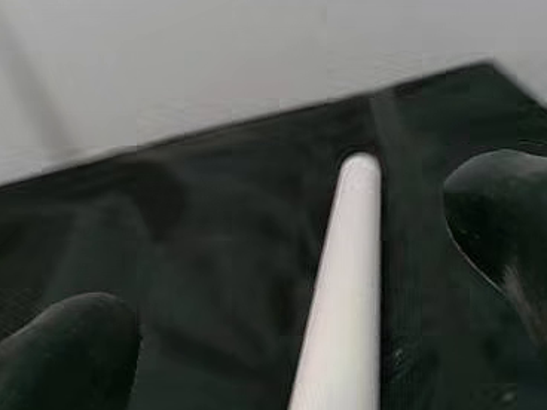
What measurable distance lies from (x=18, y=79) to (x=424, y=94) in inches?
13.92

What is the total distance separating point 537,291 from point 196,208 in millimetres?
348

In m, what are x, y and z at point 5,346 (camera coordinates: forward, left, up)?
(0.081, 0.037, -0.020)

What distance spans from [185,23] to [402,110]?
194 millimetres

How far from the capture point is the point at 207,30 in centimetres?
50.7

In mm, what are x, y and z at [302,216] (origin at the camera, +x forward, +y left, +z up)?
(370, -17, -7)

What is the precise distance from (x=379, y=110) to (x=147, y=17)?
208 mm

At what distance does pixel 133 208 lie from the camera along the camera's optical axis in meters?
0.430

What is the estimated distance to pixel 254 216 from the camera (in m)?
0.386

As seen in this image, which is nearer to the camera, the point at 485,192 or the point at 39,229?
the point at 485,192

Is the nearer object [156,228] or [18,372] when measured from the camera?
[18,372]

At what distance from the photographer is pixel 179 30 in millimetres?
507

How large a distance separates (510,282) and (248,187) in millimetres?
345

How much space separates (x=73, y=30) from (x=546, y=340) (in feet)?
1.673

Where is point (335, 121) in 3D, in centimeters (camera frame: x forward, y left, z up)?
(48.4, -4.8, 6.7)

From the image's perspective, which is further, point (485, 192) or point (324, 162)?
point (324, 162)

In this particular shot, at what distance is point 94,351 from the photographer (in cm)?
8.4

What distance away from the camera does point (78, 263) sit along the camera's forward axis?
1.243ft

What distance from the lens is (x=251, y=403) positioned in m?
0.245

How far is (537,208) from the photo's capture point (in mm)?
80

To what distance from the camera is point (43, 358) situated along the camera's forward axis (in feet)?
0.250
